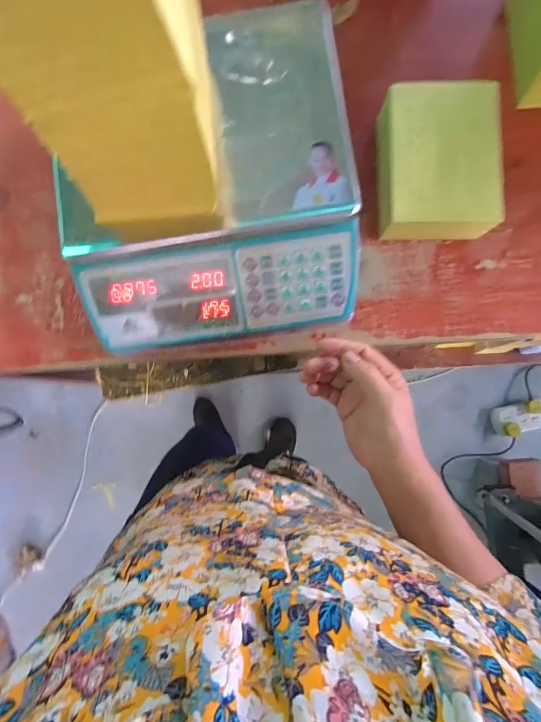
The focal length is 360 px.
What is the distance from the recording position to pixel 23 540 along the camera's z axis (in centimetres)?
119.9

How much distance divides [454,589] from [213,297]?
32.4 cm

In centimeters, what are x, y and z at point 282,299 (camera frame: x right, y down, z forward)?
(1.3, -6.8, 40.1)

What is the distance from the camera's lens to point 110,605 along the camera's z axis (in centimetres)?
19.4

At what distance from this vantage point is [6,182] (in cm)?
48.7

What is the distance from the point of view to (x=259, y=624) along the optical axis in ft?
0.585

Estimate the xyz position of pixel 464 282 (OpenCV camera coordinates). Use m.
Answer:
(0.235, -0.095, 0.448)

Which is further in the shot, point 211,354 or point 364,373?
point 211,354

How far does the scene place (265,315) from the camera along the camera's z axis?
1.335ft

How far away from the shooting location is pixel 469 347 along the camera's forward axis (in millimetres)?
927

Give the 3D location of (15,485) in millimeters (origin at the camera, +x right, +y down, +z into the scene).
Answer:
(-826, 403, 1161)

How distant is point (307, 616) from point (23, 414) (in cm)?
133.3

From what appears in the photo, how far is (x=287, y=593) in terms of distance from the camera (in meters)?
0.182

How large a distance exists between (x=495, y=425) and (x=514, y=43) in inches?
43.73

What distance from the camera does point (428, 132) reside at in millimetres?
401

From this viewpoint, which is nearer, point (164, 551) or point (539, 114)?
point (164, 551)

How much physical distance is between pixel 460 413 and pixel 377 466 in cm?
115.9

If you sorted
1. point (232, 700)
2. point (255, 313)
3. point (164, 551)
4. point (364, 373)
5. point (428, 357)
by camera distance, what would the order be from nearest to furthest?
point (232, 700) < point (164, 551) < point (364, 373) < point (255, 313) < point (428, 357)

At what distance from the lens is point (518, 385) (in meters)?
1.282

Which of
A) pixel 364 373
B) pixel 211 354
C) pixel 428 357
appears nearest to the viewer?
pixel 364 373

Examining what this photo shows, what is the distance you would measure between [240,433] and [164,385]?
1.363ft

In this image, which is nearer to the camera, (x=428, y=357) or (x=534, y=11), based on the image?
(x=534, y=11)

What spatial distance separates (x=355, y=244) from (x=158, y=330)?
0.232 meters
